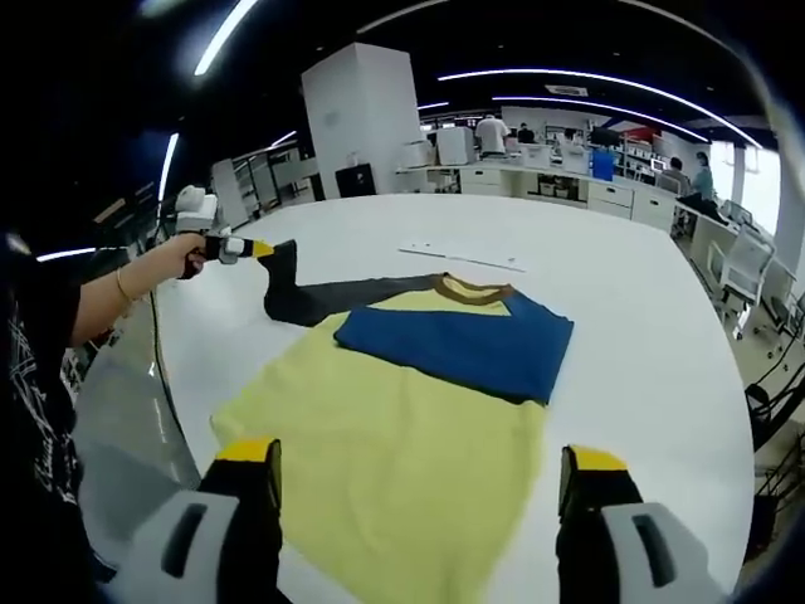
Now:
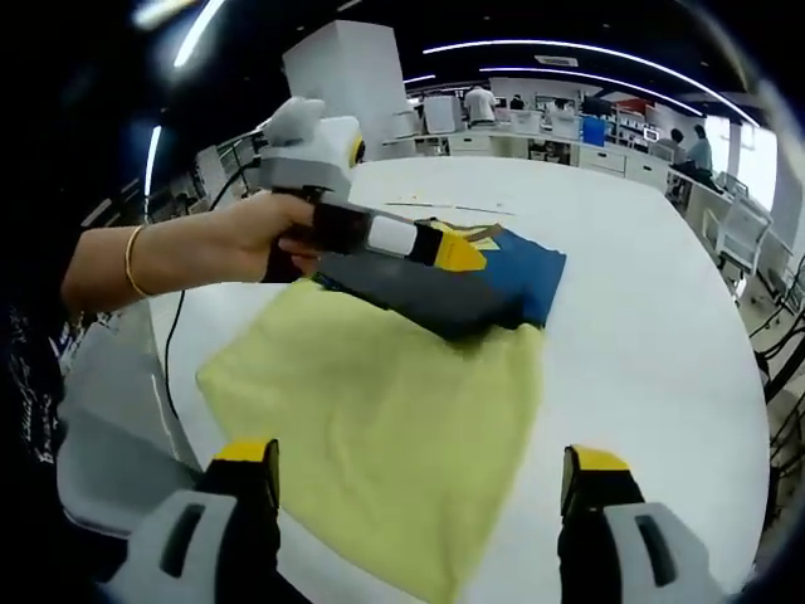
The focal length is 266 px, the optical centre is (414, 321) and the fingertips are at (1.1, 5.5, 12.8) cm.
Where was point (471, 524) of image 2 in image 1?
[474, 570]
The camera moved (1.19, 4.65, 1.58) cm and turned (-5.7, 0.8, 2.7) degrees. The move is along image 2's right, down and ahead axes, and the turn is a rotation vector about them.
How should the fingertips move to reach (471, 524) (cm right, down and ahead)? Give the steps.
Match in image 1: (474, 570)
Lens distortion: too large to triangulate
Depth by eye ≈ 12.8 cm
Right of the camera ≈ 3.6 cm
Down from the camera ≈ 12.8 cm
Offset = (right, down, depth) − fingertips = (3.6, 12.8, 12.8) − (1.1, 5.5, 12.8) = (2.5, 7.3, 0.0) cm
Is that point where the fingertips would close? no
